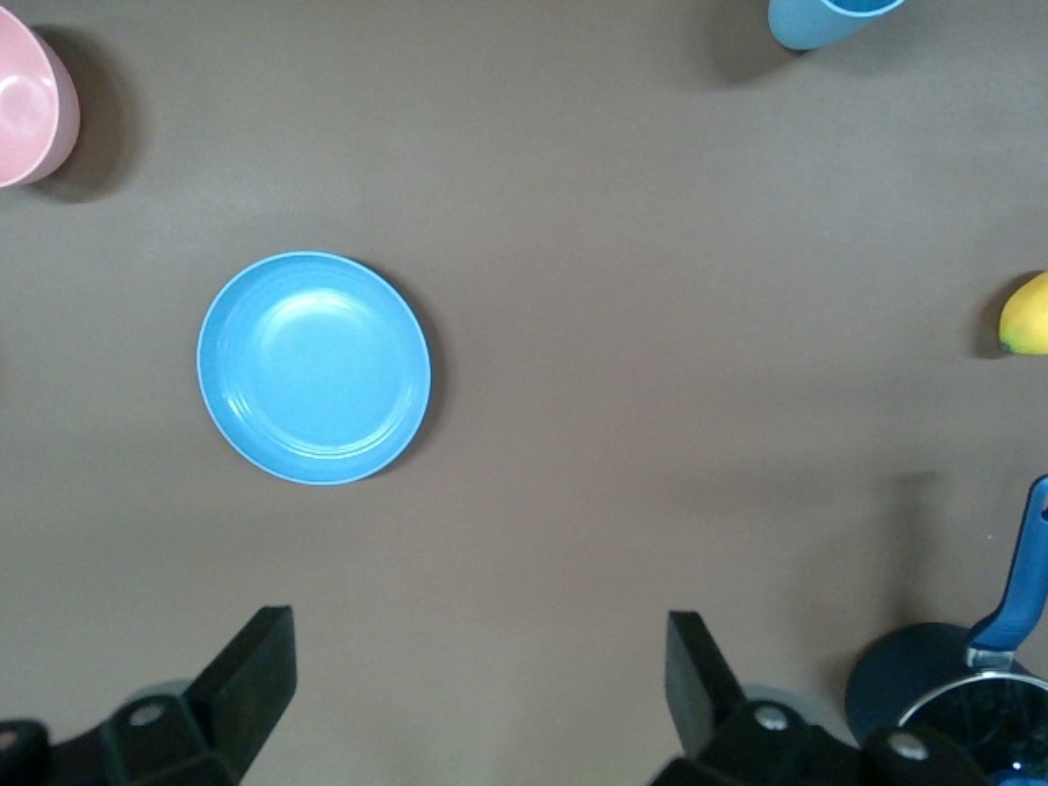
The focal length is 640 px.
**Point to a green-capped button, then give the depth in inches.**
I can't see the green-capped button here.

